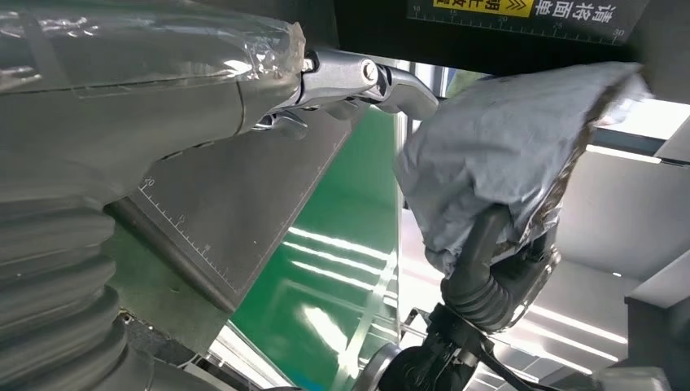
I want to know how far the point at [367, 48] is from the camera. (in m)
0.443

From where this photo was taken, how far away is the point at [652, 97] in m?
0.341

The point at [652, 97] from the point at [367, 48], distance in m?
0.306

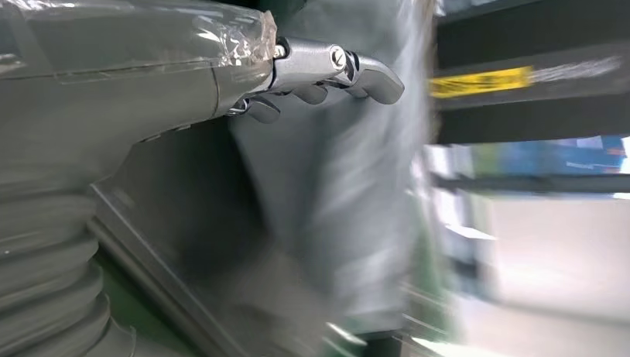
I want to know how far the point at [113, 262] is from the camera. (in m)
0.205

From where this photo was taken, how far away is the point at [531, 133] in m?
0.367

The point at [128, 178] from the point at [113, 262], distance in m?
0.053

